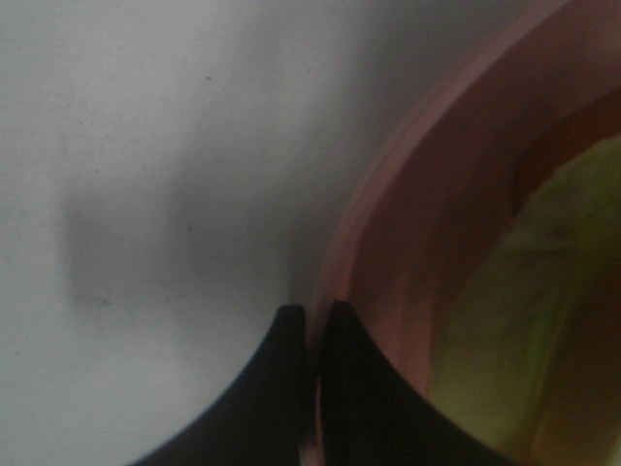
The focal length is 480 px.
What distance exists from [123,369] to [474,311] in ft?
0.313

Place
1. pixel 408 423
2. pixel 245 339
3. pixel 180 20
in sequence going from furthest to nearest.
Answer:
pixel 245 339 > pixel 180 20 > pixel 408 423

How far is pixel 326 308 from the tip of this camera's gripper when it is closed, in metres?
0.009

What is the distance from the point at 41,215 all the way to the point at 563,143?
0.126m

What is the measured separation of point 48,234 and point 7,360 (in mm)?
39

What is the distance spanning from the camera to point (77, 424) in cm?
14.0

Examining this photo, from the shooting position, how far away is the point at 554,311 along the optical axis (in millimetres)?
117

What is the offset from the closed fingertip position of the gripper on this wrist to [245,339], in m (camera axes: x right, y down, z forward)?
(-0.018, 0.004, 0.016)

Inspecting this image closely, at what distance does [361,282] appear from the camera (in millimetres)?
123

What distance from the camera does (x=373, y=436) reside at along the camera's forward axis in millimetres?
66

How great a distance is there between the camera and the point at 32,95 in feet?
0.362

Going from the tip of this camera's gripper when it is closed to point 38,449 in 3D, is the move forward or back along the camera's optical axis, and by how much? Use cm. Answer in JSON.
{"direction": "forward", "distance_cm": 2.1}

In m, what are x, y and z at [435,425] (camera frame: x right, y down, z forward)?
(0.018, 0.030, 0.069)

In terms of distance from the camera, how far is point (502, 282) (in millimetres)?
118

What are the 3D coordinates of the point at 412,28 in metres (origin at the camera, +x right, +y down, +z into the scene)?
(0.024, -0.043, 0.114)

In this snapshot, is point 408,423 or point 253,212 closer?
point 408,423

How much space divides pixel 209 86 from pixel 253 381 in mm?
67

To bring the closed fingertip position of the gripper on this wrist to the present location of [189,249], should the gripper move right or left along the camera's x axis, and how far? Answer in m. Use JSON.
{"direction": "left", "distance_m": 0.031}

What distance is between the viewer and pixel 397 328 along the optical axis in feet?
0.421

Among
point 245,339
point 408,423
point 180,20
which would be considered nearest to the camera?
point 408,423

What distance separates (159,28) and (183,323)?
7.5 cm

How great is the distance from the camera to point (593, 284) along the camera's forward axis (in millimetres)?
113

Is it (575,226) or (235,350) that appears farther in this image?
(235,350)

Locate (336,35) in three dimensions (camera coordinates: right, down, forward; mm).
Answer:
(6, -41, 113)

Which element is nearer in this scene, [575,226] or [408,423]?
[408,423]

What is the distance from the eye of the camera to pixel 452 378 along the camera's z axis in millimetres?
122

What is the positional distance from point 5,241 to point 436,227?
106mm
